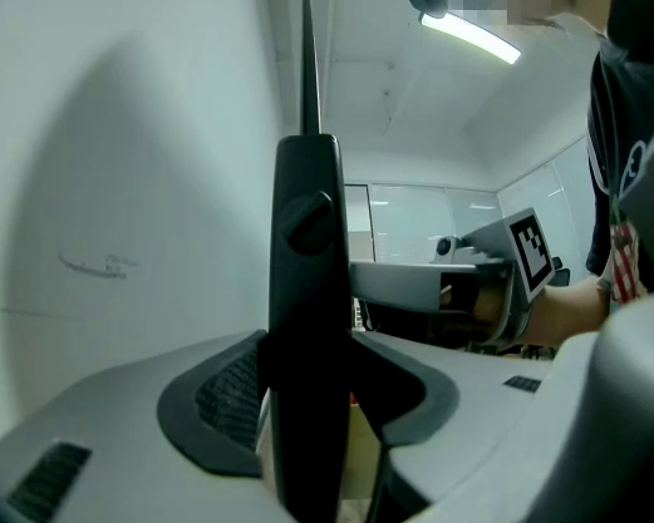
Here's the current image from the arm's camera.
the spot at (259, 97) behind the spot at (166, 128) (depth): 0.67 m
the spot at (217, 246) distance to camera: 0.55 m
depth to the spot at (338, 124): 2.31 m
